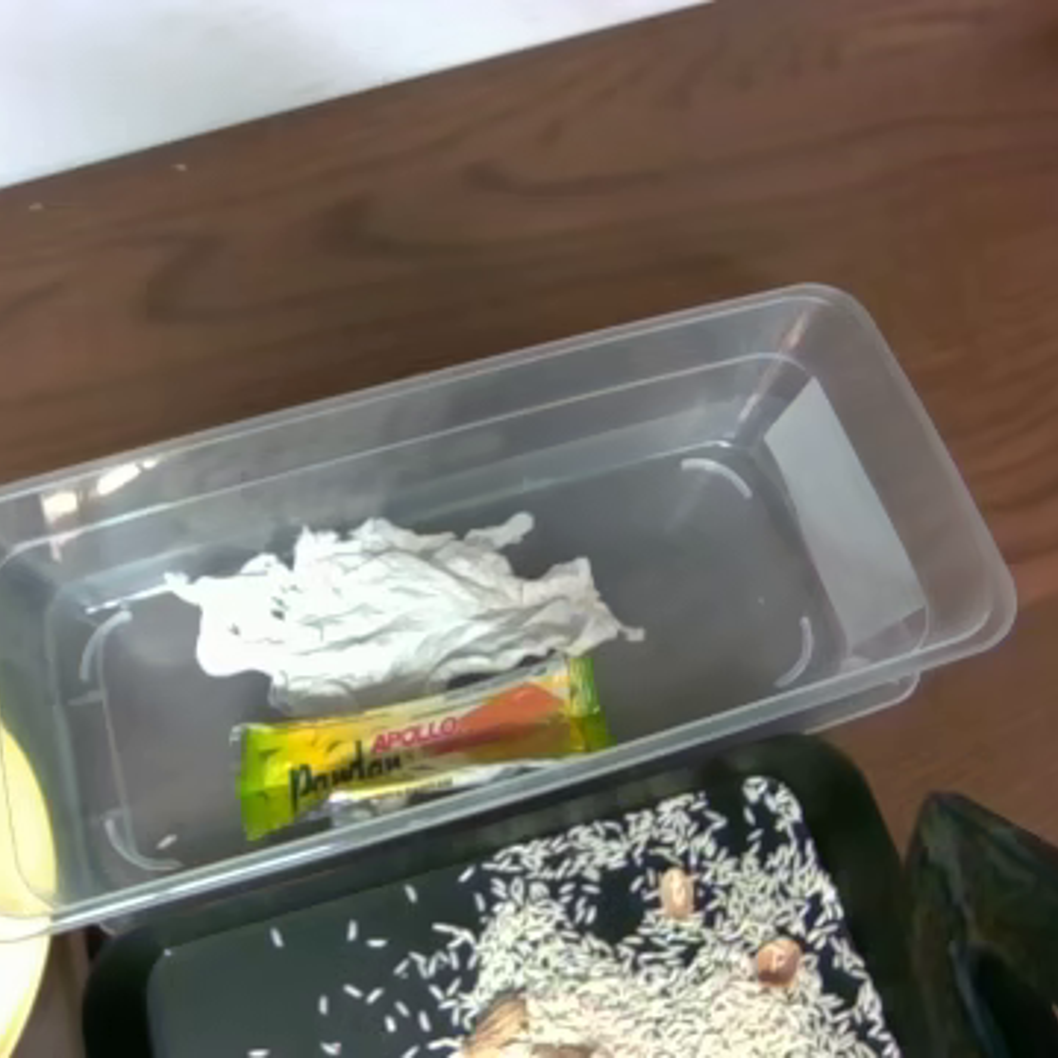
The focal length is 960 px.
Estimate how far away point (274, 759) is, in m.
0.338
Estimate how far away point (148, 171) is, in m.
0.476
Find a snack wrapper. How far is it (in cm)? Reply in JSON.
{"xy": [424, 747], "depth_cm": 34.4}
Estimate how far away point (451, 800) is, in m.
0.315
